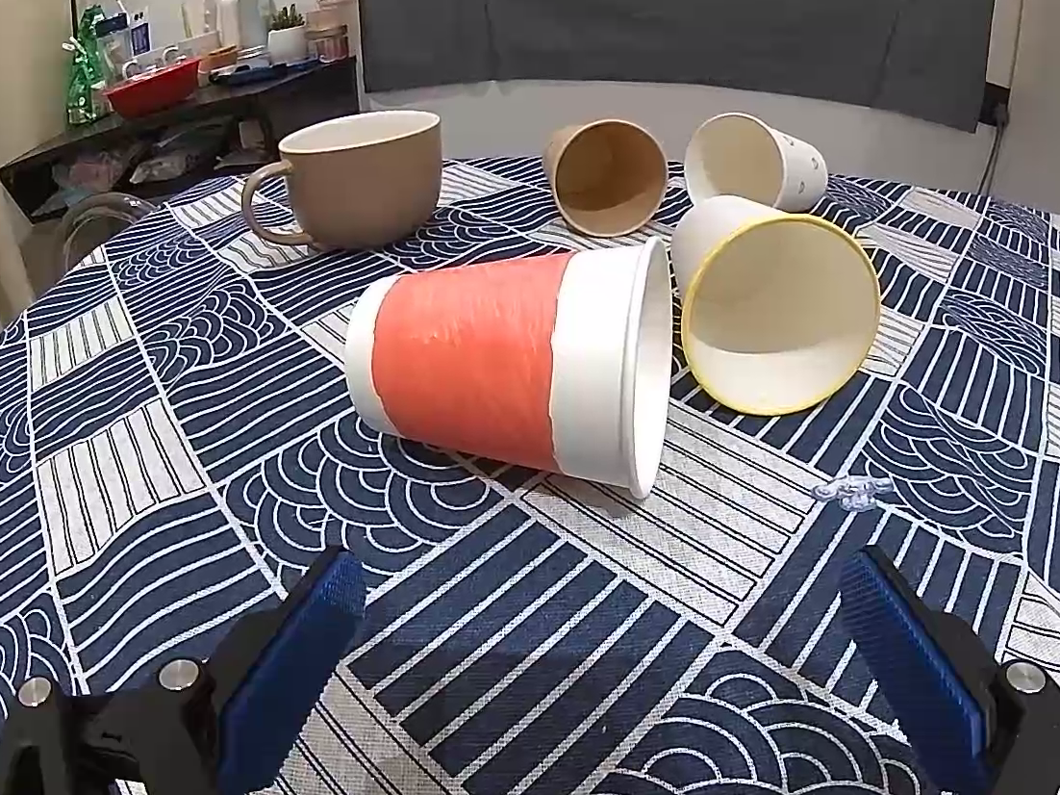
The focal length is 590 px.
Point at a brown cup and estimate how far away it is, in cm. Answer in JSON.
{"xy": [605, 176], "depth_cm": 36.4}
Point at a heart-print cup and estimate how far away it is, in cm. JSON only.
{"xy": [754, 163], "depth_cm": 34.2}
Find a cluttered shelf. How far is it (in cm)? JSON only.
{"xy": [184, 113], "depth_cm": 64.7}
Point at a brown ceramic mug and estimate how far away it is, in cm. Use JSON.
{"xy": [356, 176], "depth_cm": 28.6}
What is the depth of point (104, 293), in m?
0.291
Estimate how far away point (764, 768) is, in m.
0.113
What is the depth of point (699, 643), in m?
0.142
